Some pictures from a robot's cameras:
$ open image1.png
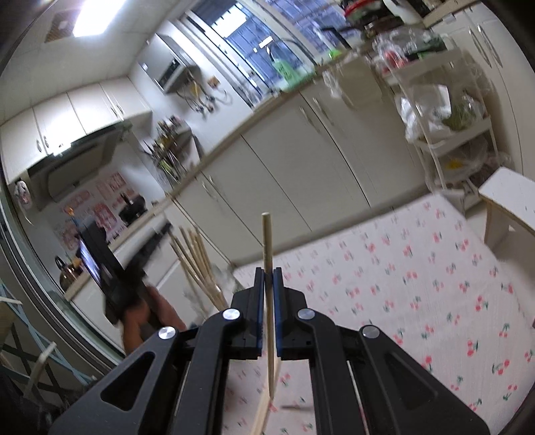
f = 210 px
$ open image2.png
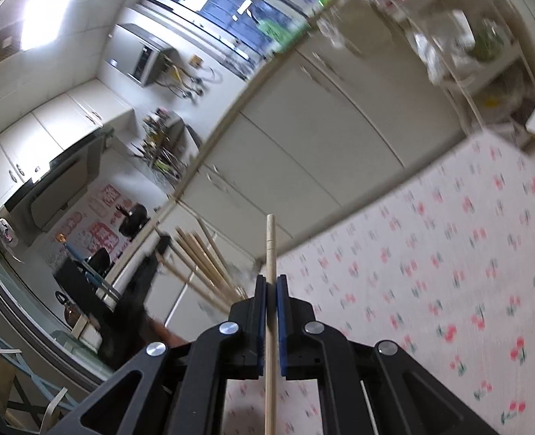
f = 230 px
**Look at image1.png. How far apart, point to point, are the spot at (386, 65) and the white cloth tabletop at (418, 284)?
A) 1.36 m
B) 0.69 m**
B

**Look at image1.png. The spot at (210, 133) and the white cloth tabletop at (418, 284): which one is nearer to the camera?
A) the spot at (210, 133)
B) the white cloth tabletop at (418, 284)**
B

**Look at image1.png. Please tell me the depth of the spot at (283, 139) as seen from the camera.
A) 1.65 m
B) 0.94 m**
B

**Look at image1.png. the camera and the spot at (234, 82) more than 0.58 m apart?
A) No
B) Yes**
B

